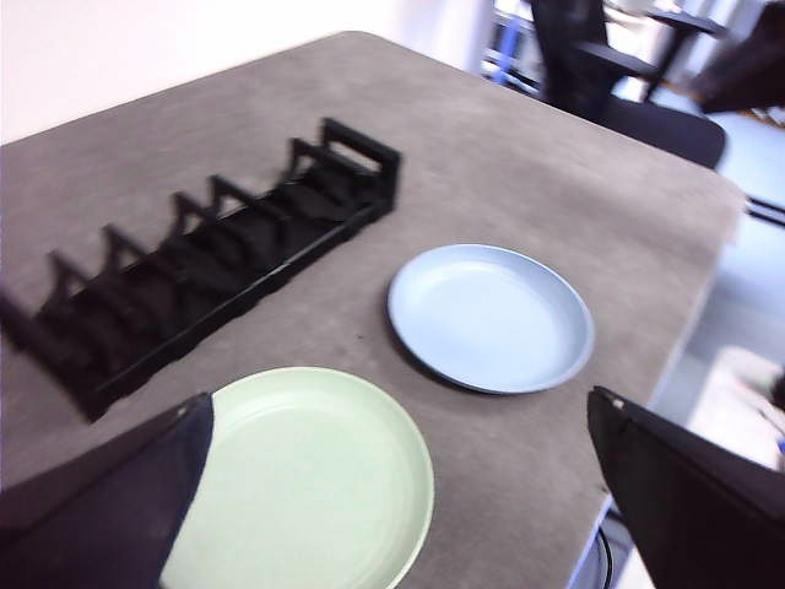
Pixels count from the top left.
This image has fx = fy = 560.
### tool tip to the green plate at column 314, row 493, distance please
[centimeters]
31.4

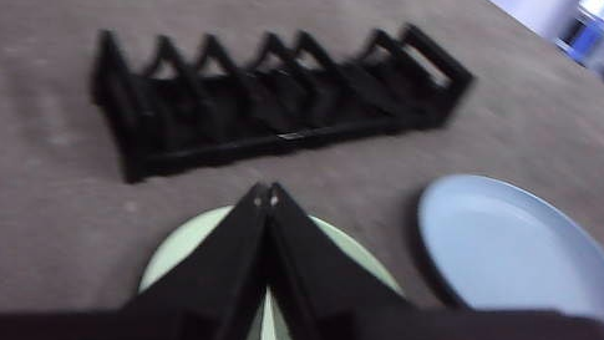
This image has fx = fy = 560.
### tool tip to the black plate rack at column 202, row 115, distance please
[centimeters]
34.6

